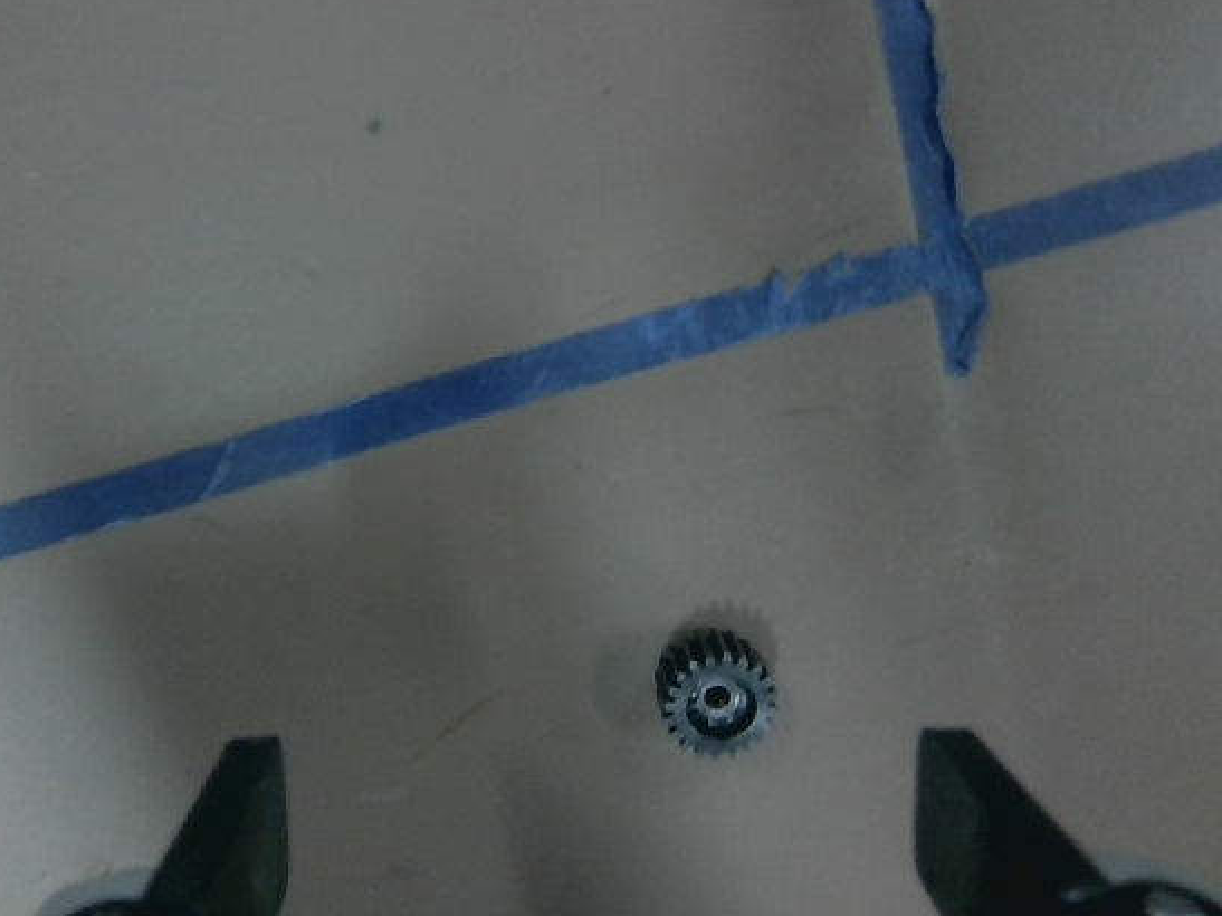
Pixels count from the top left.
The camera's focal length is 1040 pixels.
* **the small black toothed bearing gear near (x=713, y=680) depth (from camera):** 19.5 centimeters
* **the small black toothed bearing gear near (x=713, y=680) grasp width:** 2.1 centimeters
